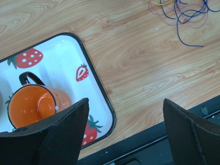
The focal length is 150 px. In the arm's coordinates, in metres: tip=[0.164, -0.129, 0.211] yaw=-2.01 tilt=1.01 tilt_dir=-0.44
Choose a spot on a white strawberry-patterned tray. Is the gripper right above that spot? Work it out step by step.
White strawberry-patterned tray: pixel (57, 65)
Where the gripper would land: (125, 103)
Error right in the picture ≈ -0.166 m
Error up in the picture ≈ 0.089 m
Picture right, in the arm's axes = (cos(yaw), sin(yaw)) = (cos(-2.01), sin(-2.01)) = (-0.425, -0.905)
Picture up, in the arm's axes = (-sin(yaw), cos(yaw)) = (0.905, -0.425)
Move = error right · picture right + error up · picture up = -0.166 · (-0.425, -0.905) + 0.089 · (0.905, -0.425) = (0.151, 0.112) m
Target = tip + move = (0.164, -0.129) + (0.151, 0.112) = (0.315, -0.017) m
Distance to move = √(0.151² + 0.112²) = 0.188 m
Lined up (within 0.02 m)? 0.188 ≥ 0.02, so no
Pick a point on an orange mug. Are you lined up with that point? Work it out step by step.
Orange mug: pixel (33, 106)
Where the gripper would land: (125, 103)
Error right in the picture ≈ -0.203 m
Error up in the picture ≈ -0.010 m
Picture right, in the arm's axes = (cos(yaw), sin(yaw)) = (cos(-2.01), sin(-2.01)) = (-0.425, -0.905)
Picture up, in the arm's axes = (-sin(yaw), cos(yaw)) = (0.905, -0.425)
Move = error right · picture right + error up · picture up = -0.203 · (-0.425, -0.905) + (-0.010) · (0.905, -0.425) = (0.077, 0.188) m
Target = tip + move = (0.164, -0.129) + (0.077, 0.188) = (0.241, 0.059) m
Distance to move = √(0.077² + 0.188²) = 0.203 m
Lined up (within 0.02 m)? 0.203 ≥ 0.02, so no
